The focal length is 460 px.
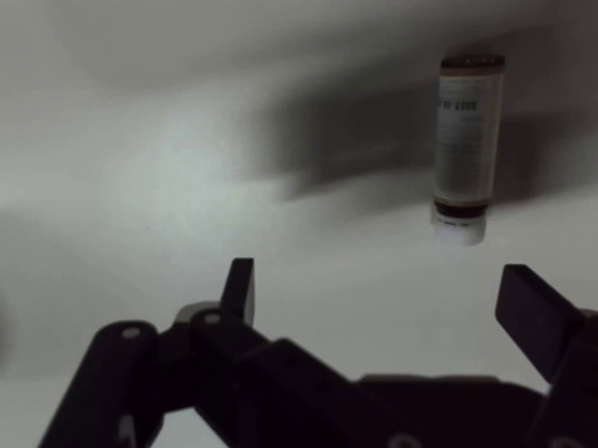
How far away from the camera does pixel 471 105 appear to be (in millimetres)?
177

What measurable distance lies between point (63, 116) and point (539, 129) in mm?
215

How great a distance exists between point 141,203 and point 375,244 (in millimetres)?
118

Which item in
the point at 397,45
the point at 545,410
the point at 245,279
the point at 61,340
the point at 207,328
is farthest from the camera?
the point at 61,340

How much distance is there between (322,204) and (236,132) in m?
0.053

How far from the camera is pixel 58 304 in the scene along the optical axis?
0.827 feet

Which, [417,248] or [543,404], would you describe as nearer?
[543,404]

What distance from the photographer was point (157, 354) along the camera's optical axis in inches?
4.28

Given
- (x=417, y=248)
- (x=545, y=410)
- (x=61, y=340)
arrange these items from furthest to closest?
(x=61, y=340) > (x=417, y=248) > (x=545, y=410)

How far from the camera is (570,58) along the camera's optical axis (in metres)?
0.189

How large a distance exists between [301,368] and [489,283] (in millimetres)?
168

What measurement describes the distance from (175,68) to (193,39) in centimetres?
1.5

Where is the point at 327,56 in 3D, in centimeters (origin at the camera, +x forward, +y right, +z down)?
(19.6, 1.2, -7.1)

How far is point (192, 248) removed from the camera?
23.5cm

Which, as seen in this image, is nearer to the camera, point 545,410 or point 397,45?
point 545,410

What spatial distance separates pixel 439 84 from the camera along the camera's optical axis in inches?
7.73

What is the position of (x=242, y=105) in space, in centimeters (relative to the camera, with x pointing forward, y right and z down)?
(20.6, -2.5, -5.4)

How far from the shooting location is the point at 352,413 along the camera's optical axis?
0.076 metres

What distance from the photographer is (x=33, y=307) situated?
0.833 ft

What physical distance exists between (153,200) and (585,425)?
0.198 metres

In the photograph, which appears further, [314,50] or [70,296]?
[70,296]

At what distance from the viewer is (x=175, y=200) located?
22.6 centimetres

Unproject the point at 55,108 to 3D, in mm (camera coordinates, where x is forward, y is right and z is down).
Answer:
(212, -114, -54)
